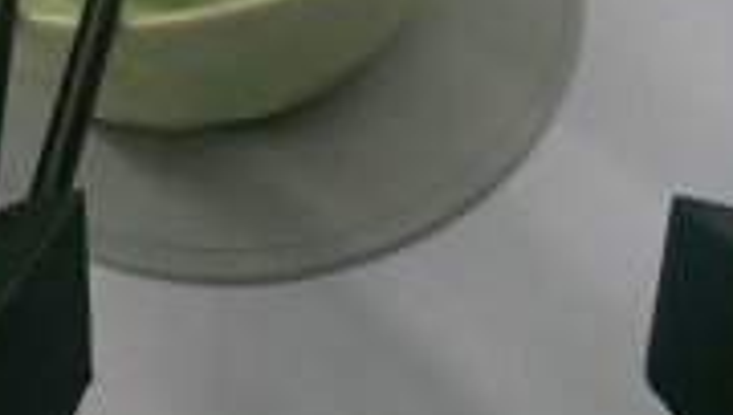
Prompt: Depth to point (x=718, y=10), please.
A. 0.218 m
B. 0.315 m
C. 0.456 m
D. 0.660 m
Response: A.

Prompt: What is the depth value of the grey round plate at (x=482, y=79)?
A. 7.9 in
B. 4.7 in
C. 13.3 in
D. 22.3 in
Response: A.

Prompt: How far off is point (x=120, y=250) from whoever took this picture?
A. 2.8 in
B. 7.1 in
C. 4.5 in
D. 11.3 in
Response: B.

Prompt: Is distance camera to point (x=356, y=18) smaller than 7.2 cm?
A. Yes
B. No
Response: B.

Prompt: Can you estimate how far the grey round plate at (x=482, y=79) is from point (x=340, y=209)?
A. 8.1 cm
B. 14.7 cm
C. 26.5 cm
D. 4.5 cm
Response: D.

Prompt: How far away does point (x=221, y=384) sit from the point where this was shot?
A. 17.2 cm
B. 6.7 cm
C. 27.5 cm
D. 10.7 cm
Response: A.

